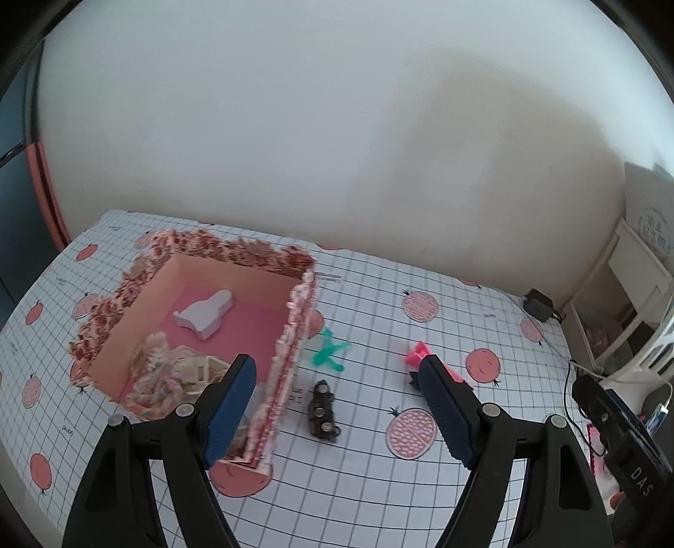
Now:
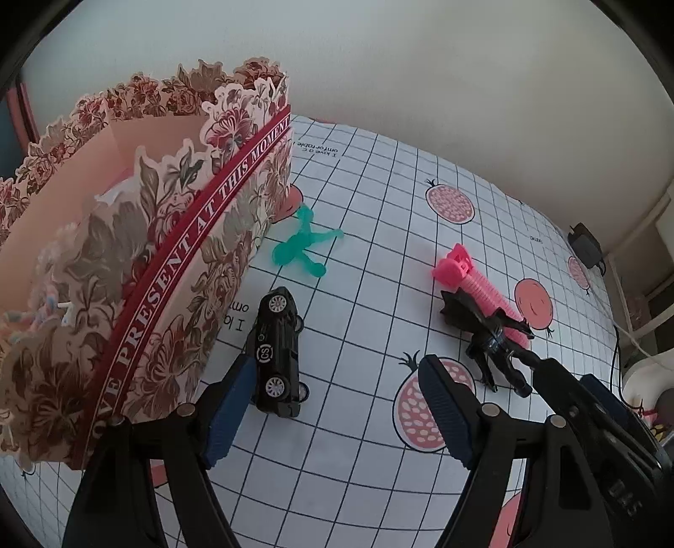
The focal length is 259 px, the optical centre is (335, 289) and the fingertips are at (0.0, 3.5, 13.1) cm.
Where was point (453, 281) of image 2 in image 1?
[417, 364]
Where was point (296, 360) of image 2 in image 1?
[332, 415]
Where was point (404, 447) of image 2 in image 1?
[394, 457]
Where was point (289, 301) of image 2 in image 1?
[327, 386]
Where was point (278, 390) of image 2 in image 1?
[328, 428]
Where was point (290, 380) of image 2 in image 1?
[333, 423]
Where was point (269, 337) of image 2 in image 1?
[321, 404]
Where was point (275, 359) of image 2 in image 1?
[325, 414]
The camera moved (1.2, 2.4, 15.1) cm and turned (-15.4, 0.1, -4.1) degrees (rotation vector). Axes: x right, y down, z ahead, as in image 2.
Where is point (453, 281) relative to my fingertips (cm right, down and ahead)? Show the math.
In image 1: (417, 364)
Lens distortion: small
With the camera's turn undone = (417, 364) rotated by (15.4, -0.1, 4.1) degrees = (410, 298)
Shift in x = 410 - 453 = -43 px
Pixels from centre = 410 - 335 = 75 px
Depth = (focal length * move right - pixels from centre * move ahead) / shift = (259 * 1.2 - 75 * 15.1) / (-43) = (310.8 - 1132.5) / (-43) = -821.7 / (-43) = 19.1 cm
Right of the camera ~ 9.3 cm
Down from the camera ~ -0.6 cm
Offset = (right, down, depth) - fingertips = (9.3, -0.6, 19.1) - (0.0, 3.5, 13.1) = (9.3, -4.1, 6.0) cm
If I closed now, would that point be between the fingertips? no
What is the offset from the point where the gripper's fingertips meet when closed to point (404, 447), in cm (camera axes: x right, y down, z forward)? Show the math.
In image 1: (394, 457)
Lens distortion: too large to triangulate
Estimated depth ~ 13.7 cm
Right of the camera ~ 4.3 cm
Down from the camera ~ 9.9 cm
Offset = (right, down, depth) - fingertips = (4.3, 9.9, 13.7) - (0.0, 3.5, 13.1) = (4.3, 6.4, 0.6) cm
If I closed now, would that point be between the fingertips? no
